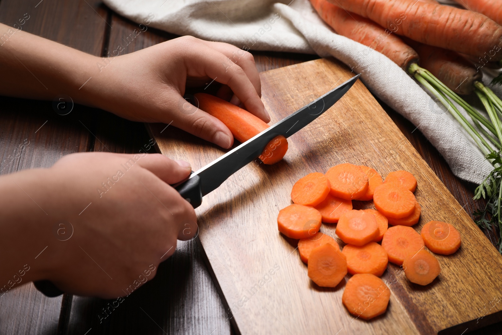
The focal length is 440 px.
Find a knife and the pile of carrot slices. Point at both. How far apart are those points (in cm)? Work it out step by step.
Knife: at (240, 156), depth ≈ 30.8 cm
Pile of carrot slices: at (364, 234), depth ≈ 28.5 cm
Offset in the image plane ≈ 9.6 cm
Depth offset = 30.8 − 28.5 = 2.3 cm
Straight-line distance = √(offset in the image plane² + depth offset²) = √(9.6² + 2.3²) = 9.9 cm
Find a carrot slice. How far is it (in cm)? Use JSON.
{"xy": [366, 296], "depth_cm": 26.5}
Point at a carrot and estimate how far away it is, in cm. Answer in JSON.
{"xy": [243, 125], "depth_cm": 33.4}
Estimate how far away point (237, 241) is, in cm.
29.2
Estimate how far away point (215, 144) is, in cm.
34.5
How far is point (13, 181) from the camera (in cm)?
21.5
